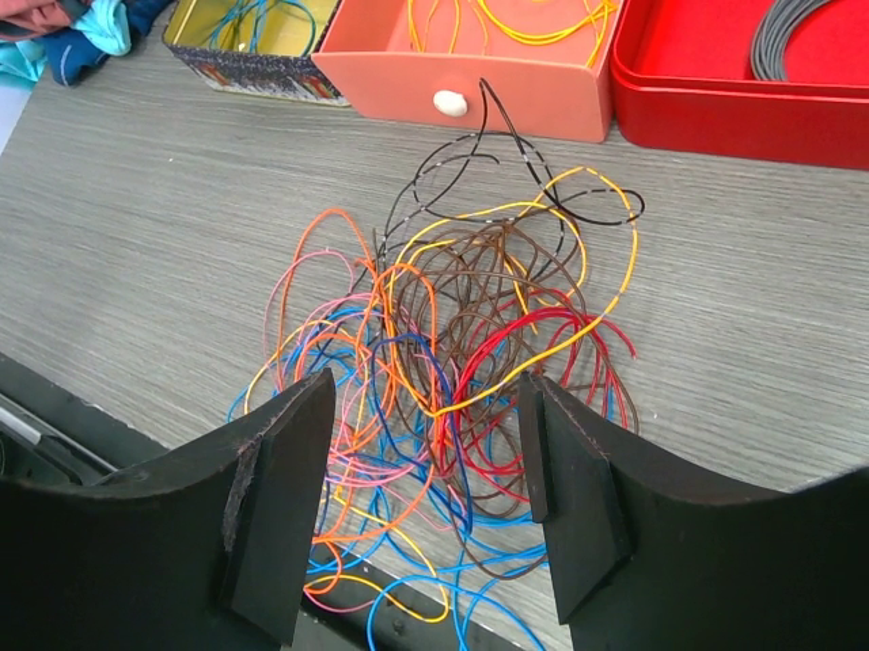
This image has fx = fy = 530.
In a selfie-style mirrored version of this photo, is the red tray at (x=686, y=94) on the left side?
Yes.

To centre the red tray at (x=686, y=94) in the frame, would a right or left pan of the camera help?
Right.

